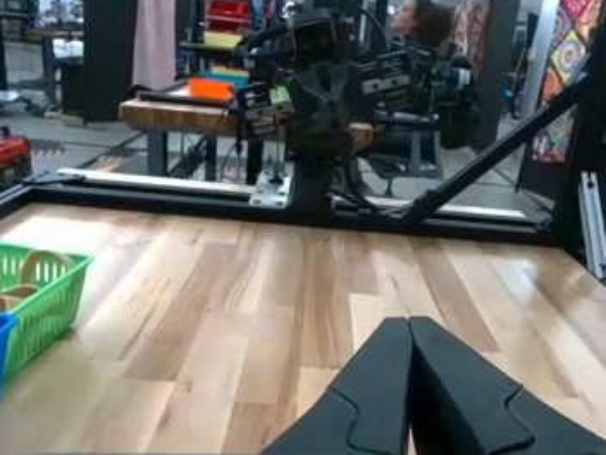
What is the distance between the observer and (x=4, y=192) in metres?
0.75

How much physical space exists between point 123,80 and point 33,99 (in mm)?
838

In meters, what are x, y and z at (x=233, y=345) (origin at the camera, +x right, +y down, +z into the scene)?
(-0.056, 0.097, 0.464)

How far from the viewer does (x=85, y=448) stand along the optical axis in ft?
1.11

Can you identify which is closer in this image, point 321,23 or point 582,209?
point 321,23

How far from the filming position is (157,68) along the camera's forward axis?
5.50 m

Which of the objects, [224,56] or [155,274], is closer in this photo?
[155,274]

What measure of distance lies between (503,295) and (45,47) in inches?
218.81

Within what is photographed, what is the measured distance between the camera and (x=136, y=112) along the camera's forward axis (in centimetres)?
179.7

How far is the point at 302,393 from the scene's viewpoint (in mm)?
406

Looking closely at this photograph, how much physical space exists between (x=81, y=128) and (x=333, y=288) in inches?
212.14

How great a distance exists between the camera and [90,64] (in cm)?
540.4

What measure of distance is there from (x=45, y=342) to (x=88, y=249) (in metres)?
0.21

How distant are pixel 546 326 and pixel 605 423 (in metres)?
0.15

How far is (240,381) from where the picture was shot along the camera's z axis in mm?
414

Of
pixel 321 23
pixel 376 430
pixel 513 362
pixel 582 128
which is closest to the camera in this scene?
pixel 376 430

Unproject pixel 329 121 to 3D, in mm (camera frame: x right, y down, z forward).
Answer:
(29, -108, 576)

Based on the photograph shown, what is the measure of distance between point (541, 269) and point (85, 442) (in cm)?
54.7

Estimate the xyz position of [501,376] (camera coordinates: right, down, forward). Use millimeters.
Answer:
(28, 21, 75)

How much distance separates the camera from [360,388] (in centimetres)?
7.3

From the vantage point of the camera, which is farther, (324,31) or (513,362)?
(324,31)

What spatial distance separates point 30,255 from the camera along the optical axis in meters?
0.46

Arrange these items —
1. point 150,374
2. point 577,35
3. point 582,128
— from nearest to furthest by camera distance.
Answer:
point 150,374 → point 582,128 → point 577,35
